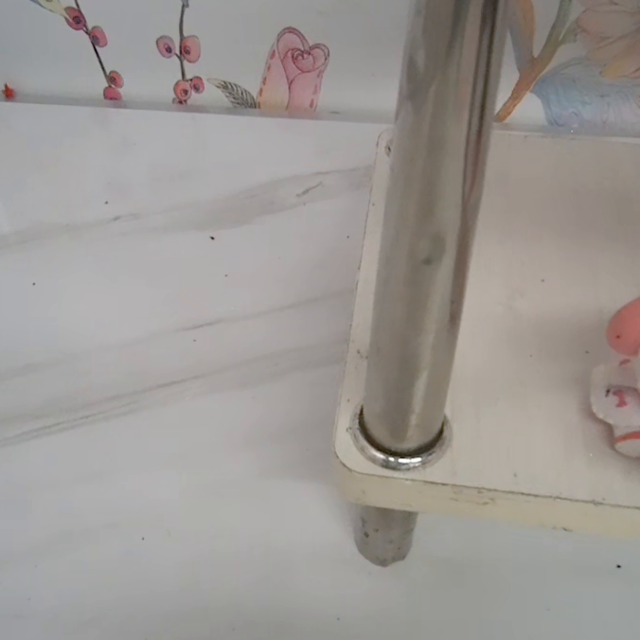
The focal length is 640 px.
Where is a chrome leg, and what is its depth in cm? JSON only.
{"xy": [402, 417], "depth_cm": 18.5}
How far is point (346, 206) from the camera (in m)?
0.388
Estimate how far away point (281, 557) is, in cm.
24.8
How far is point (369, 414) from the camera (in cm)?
19.2
